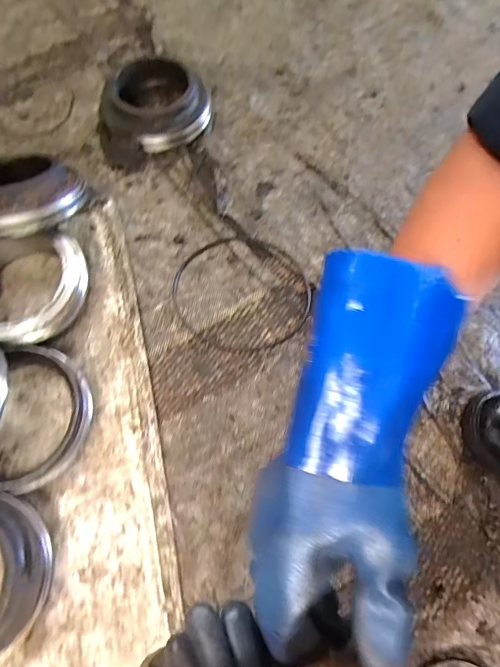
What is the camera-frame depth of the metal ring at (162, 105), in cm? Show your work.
Opposite edges: (100, 105), (211, 105)
Real span across the line of sight ≈ 16.0 cm
Span in pixels = 211 - 100 = 111 px
Focal length ≈ 450 px
Distance = focal length × real span / span in pixels = 450 × 16.0 / 111 = 64.9 cm
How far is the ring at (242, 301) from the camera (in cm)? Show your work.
Opposite edges: (172, 294), (312, 294)
Real span across the line of sight ≈ 17.9 cm
Span in pixels = 312 - 172 = 140 px
Distance = focal length × real span / span in pixels = 450 × 17.9 / 140 = 57.5 cm
